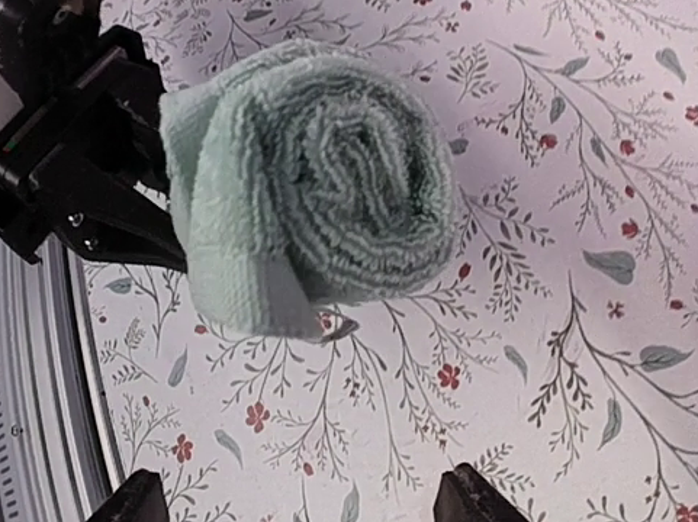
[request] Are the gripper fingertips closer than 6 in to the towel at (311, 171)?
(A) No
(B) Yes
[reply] B
